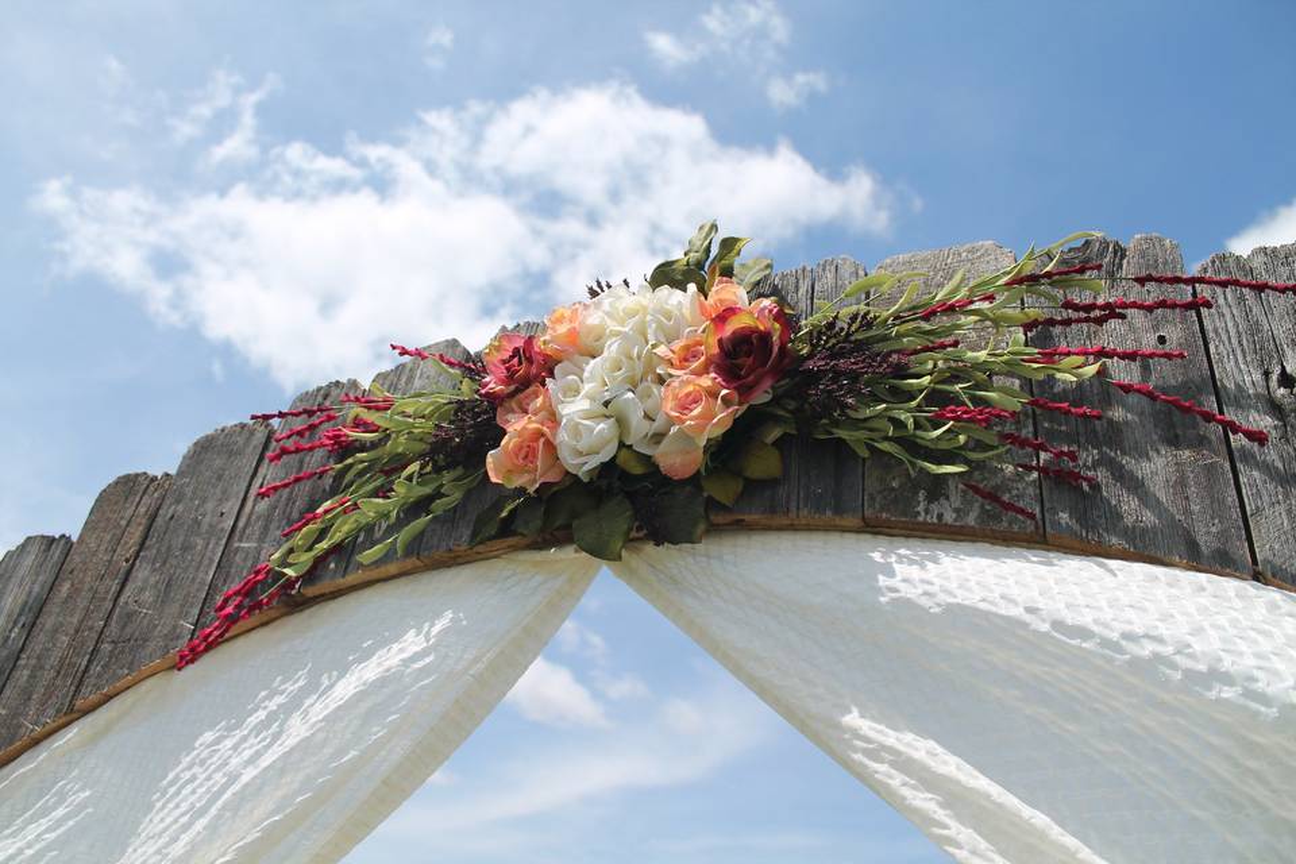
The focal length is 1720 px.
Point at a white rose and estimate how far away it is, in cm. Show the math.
Position in the image: (586, 438)
Edges: (582, 479), (590, 400)
Apparent span = √((590 − 582)² + (479 − 400)²) = 79 px
Real span ≈ 7.0 cm
Distance from the camera = focal length × real span ÷ apparent span = 1720 × 7.0 ÷ 79 = 152.4 cm
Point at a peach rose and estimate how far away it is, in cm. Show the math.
Position in the image: (525, 456)
Edges: (490, 479), (552, 439)
Apparent span = √((552 − 490)² + (479 − 439)²) = 74 px
Real span ≈ 6.6 cm
Distance from the camera = focal length × real span ÷ apparent span = 1720 × 6.6 ÷ 74 = 153.4 cm
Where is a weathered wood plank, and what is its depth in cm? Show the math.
Position in the image: (1145, 435)
Edges: (1110, 240), (1164, 556)
Apparent span = √((1164 − 1110)² + (556 − 240)²) = 321 px
Real span ≈ 26.3 cm
Distance from the camera = focal length × real span ÷ apparent span = 1720 × 26.3 ÷ 321 = 140.9 cm
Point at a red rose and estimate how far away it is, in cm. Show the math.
Position in the image: (748, 347)
Edges: (739, 400), (763, 300)
Apparent span = √((763 − 739)² + (400 − 300)²) = 103 px
Real span ≈ 8.8 cm
Distance from the camera = focal length × real span ÷ apparent span = 1720 × 8.8 ÷ 103 = 147.0 cm
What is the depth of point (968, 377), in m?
1.49
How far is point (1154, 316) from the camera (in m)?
1.49
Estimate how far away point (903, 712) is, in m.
1.37
